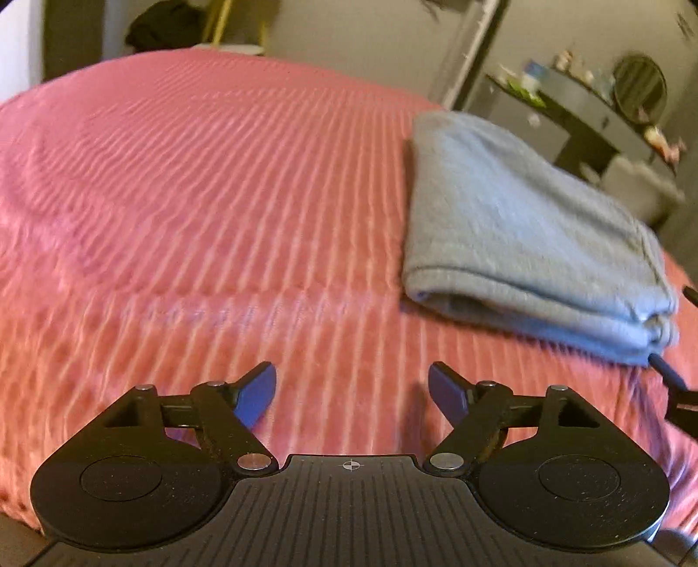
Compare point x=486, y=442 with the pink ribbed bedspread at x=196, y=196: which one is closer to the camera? point x=486, y=442
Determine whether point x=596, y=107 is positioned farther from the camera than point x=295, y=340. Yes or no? Yes
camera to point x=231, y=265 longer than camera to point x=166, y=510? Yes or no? Yes
